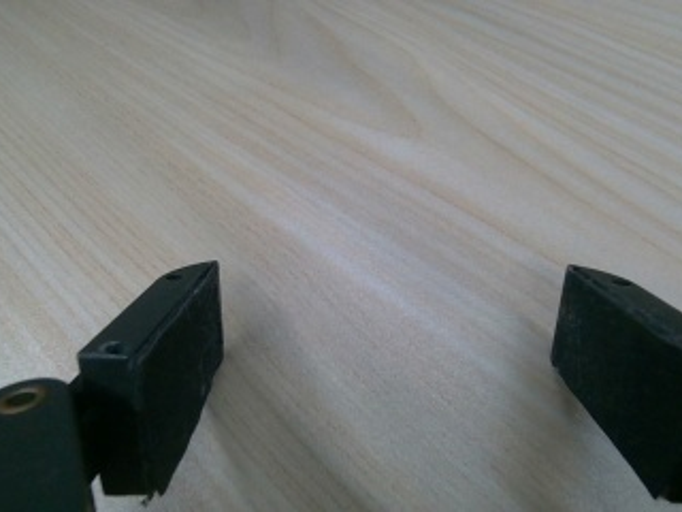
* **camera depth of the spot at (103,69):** 6.0 inches
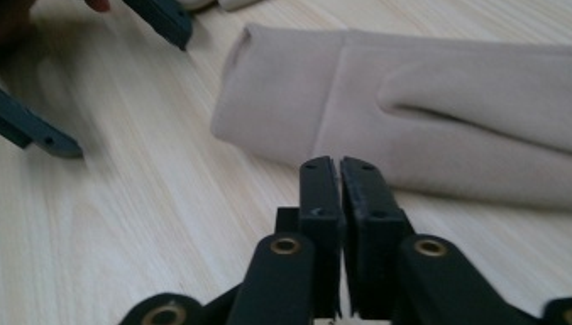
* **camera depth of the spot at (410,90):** 5.7 inches
